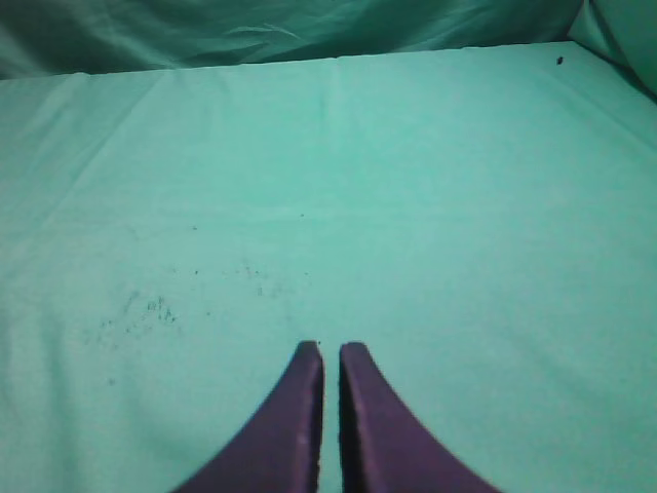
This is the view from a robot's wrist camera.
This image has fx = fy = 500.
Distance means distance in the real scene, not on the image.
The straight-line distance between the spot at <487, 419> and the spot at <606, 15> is 51 centimetres.
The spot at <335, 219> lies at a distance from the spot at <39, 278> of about 22 centimetres.
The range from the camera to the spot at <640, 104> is 48 centimetres.
